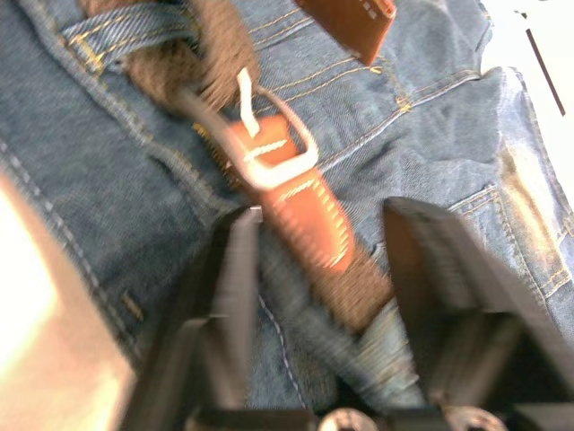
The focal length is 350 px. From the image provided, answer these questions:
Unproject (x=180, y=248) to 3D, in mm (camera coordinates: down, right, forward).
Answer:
(10, -31, 104)

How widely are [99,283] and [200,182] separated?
40 mm

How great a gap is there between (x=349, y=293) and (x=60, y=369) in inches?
3.13

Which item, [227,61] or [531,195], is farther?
[531,195]

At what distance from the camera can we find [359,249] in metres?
0.116

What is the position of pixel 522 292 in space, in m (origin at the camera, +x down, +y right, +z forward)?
(0.014, 0.042, 0.063)

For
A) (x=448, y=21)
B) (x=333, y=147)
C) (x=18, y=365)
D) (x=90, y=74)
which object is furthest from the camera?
(x=448, y=21)

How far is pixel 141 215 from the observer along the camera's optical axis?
0.332 ft

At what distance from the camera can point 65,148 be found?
0.314 ft

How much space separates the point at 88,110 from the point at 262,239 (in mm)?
64

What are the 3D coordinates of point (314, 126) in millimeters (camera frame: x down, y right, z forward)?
(-39, 12, 160)

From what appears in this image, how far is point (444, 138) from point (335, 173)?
106 millimetres

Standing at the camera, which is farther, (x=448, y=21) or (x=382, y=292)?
(x=448, y=21)

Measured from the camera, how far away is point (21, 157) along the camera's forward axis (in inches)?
3.58

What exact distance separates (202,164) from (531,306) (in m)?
0.093

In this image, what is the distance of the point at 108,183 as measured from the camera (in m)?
0.099

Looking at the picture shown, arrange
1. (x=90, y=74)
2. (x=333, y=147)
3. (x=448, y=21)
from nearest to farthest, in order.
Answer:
(x=90, y=74) → (x=333, y=147) → (x=448, y=21)

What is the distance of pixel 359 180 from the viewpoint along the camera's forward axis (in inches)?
6.50

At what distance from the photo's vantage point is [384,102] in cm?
19.7

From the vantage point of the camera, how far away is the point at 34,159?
9.2cm

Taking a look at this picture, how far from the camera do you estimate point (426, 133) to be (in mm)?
215

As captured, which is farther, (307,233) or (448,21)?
(448,21)
